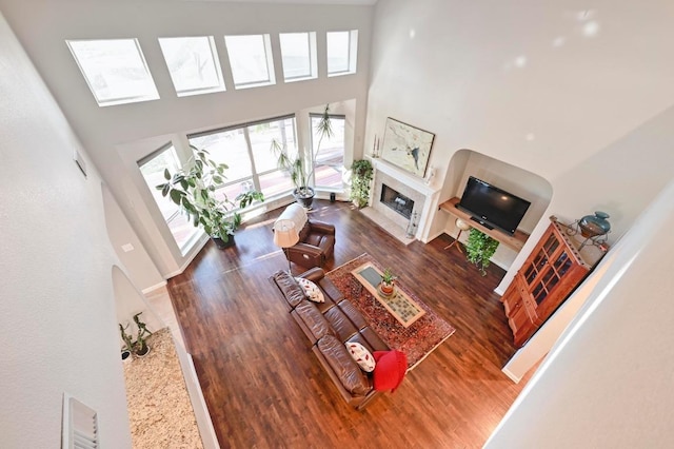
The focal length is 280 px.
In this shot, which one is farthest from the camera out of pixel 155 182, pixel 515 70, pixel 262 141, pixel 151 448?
pixel 262 141

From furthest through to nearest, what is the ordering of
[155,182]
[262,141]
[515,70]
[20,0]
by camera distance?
[262,141], [155,182], [515,70], [20,0]

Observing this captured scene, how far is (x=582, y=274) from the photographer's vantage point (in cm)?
339

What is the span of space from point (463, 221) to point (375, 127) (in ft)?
9.91

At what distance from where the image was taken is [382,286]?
17.2 feet

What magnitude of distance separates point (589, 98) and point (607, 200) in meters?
1.37

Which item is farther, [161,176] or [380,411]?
[161,176]

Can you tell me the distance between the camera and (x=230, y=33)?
14.9 feet

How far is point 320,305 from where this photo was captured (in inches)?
186

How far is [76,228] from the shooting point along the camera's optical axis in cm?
212

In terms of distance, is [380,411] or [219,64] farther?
[219,64]

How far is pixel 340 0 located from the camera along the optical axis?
16.7 feet

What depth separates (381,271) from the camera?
5969mm

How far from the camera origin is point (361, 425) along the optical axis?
380 cm

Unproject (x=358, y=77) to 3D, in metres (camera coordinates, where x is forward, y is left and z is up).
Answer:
(6.28, -0.49, 3.34)

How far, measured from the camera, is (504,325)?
5.01 m

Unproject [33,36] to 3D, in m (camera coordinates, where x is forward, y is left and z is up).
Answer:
(3.27, 3.61, 2.23)

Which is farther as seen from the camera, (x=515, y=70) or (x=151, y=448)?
(x=515, y=70)

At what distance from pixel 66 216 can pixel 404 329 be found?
472 centimetres

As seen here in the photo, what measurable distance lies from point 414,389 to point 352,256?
2879 millimetres

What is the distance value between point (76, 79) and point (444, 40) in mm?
5530

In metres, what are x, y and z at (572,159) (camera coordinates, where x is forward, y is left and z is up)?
(3.88, -3.32, 0.91)

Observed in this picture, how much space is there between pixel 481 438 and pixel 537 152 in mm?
4158
